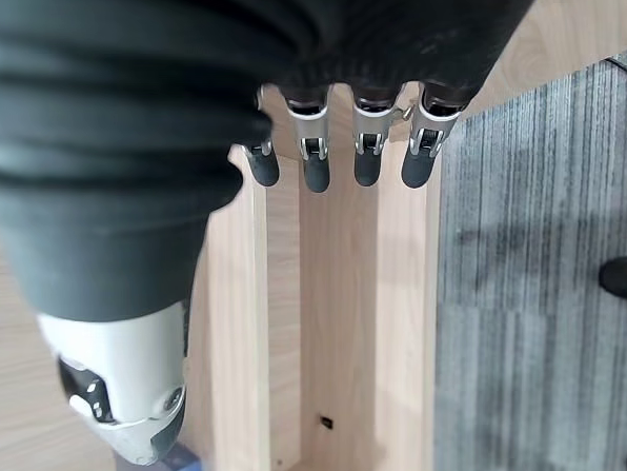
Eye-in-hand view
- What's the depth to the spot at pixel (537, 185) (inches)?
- The spot at pixel (537, 185) sits about 23.2 inches away.
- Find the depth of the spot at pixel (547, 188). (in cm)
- The camera is 58.1 centimeters from the spot at pixel (547, 188).
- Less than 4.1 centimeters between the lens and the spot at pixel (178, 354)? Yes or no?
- No
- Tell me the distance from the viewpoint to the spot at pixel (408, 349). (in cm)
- Around 66.8 centimeters.
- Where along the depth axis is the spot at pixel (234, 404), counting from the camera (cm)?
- It's roughly 36.3 centimeters from the lens.
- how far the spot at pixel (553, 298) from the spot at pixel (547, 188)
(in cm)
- I get 18.7 centimeters.
